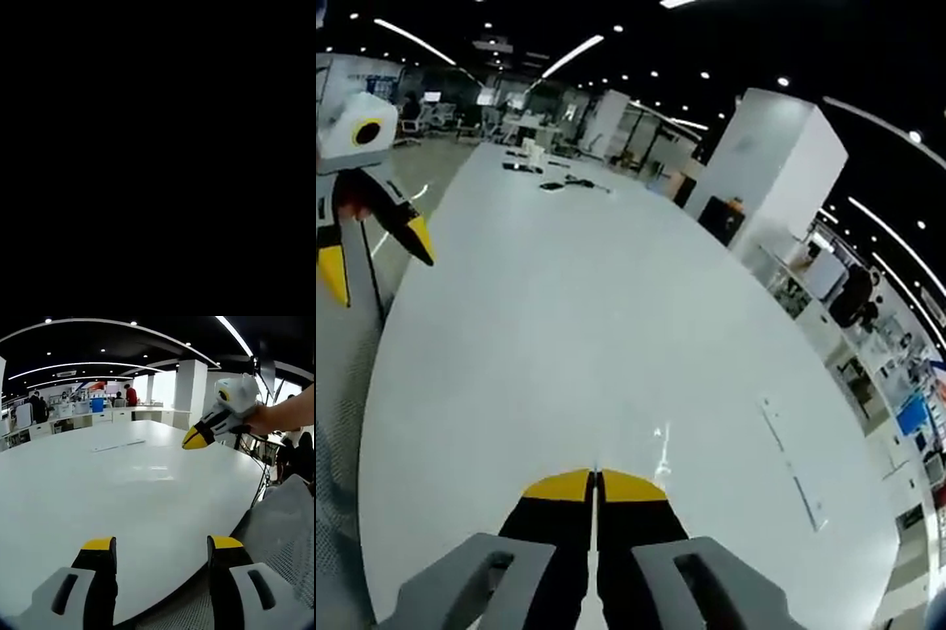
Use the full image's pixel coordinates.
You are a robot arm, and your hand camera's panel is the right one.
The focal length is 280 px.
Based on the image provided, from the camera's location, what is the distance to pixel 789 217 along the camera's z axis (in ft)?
8.785

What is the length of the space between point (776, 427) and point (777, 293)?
276.2 centimetres

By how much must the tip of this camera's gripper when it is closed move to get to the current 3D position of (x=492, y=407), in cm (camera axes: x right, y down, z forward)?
(-13.0, 2.5, 11.6)

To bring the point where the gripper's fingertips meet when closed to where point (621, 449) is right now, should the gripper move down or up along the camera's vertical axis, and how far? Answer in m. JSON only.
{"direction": "down", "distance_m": 0.079}

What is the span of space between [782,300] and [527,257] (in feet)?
9.414

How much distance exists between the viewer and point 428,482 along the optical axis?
153 millimetres

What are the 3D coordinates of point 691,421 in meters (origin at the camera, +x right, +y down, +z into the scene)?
(0.086, 0.143, 0.351)

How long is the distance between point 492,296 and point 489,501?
271 millimetres

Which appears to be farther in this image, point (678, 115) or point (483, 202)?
point (678, 115)

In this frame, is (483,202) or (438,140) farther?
(438,140)

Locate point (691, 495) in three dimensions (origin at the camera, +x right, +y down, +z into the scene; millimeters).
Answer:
(77, 203, 264)

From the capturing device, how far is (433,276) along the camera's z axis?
325mm

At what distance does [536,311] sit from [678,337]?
249 mm

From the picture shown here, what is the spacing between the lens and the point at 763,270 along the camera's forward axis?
3.099 meters

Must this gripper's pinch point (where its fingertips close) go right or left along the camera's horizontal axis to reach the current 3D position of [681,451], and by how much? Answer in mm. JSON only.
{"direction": "right", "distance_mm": 72}

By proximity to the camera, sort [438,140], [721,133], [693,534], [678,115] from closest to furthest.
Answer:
1. [693,534]
2. [721,133]
3. [438,140]
4. [678,115]

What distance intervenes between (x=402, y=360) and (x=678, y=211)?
148.2 cm

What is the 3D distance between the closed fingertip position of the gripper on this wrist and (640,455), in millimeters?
181

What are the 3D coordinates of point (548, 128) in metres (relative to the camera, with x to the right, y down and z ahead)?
(-1.411, -3.616, 4.288)

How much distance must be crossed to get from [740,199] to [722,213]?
343 mm

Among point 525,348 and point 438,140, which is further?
point 438,140

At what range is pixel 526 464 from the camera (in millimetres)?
215

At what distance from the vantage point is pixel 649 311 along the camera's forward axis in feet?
1.668

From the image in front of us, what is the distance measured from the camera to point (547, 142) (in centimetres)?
445.8

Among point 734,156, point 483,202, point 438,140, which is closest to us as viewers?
point 483,202

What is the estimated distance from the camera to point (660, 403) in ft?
1.149

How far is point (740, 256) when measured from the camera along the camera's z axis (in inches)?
111.40
